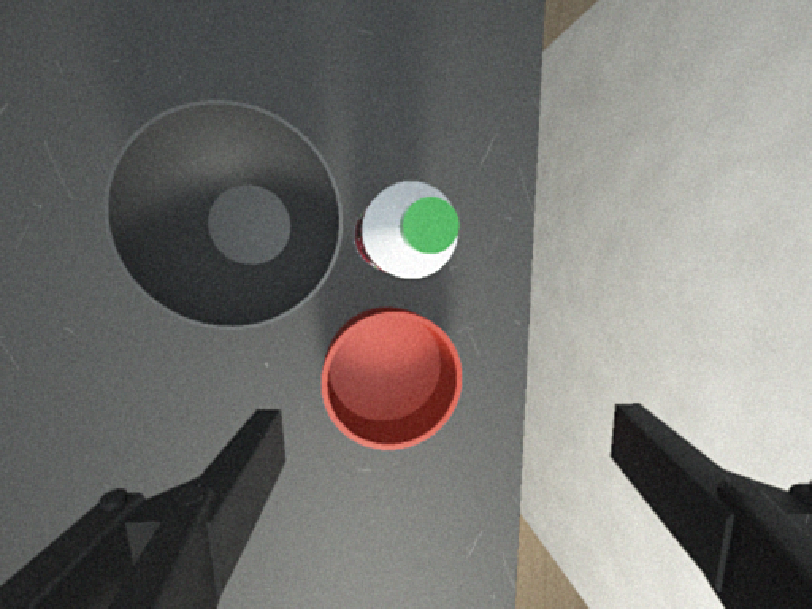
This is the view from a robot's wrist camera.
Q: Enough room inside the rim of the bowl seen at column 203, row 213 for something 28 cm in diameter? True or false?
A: false
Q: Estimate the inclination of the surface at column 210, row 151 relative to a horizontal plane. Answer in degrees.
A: 57
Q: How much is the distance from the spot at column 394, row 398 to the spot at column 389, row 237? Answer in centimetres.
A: 21
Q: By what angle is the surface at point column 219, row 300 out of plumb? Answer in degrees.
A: 27
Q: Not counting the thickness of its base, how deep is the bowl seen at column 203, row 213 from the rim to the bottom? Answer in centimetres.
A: 8
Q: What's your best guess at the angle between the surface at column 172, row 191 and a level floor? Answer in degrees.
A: 56
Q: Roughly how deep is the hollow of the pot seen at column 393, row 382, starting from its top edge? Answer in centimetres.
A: 5
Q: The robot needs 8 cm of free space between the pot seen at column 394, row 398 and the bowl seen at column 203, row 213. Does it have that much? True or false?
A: false
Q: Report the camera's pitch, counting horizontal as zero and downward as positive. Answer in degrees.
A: 78
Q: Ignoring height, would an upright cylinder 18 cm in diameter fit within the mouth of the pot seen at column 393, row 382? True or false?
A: false
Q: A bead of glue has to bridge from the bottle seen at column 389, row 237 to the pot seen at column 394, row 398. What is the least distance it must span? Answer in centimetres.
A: 3
